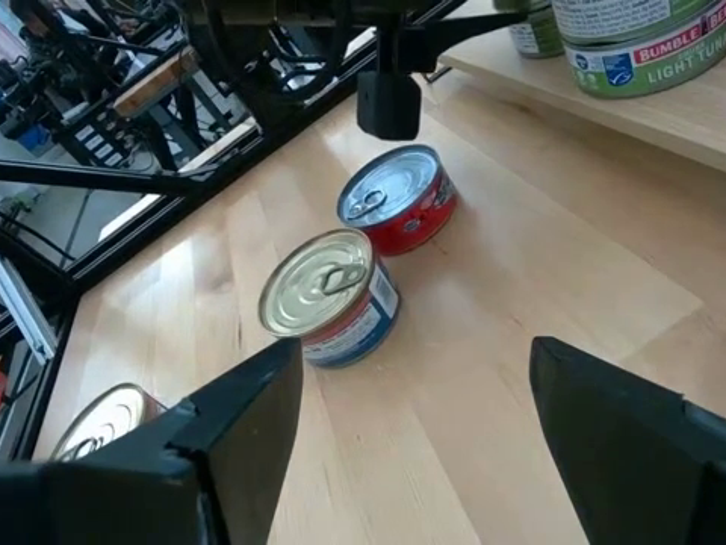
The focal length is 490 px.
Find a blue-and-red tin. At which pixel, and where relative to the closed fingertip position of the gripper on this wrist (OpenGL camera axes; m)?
(333, 297), offset (-0.030, 0.003, -0.185)

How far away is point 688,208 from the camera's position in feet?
0.83

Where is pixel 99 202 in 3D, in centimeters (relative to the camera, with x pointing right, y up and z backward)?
(-182.7, 48.7, -342.9)

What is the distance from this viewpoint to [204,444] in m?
0.06

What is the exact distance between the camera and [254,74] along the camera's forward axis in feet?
1.92

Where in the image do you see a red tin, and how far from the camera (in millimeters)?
[401, 196], 338 millimeters

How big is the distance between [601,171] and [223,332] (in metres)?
0.31

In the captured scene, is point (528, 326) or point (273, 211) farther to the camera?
point (273, 211)

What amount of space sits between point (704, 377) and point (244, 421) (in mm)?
204

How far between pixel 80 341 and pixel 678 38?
0.60 metres

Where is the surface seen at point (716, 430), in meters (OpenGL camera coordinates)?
(0.046, -0.021, -0.063)

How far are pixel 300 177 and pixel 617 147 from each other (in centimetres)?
32.2

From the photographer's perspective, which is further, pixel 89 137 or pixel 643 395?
pixel 89 137

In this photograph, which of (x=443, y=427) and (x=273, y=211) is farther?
(x=273, y=211)

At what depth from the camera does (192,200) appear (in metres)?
0.63

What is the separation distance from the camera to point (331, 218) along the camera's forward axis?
1.445 ft

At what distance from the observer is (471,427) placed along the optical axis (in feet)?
0.78

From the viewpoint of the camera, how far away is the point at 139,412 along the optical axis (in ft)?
1.03

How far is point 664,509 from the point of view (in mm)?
66
